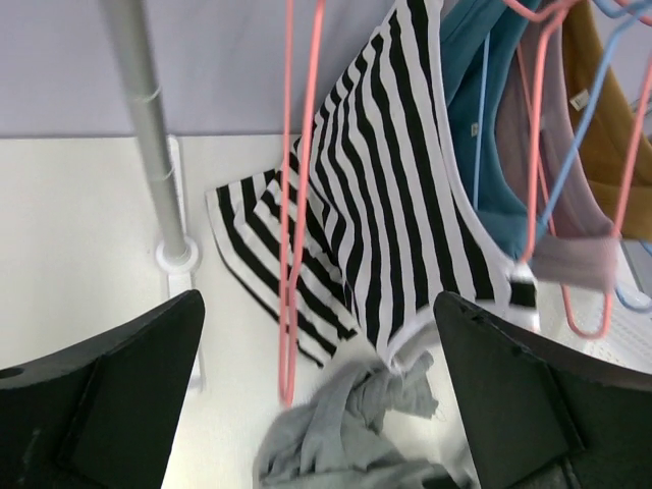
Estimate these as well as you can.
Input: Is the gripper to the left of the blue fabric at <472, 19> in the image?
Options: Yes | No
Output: Yes
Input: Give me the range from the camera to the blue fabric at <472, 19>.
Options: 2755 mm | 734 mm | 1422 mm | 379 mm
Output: 379 mm
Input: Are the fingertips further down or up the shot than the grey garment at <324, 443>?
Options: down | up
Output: up
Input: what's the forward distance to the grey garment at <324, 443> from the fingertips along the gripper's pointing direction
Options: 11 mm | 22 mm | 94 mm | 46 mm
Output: 46 mm
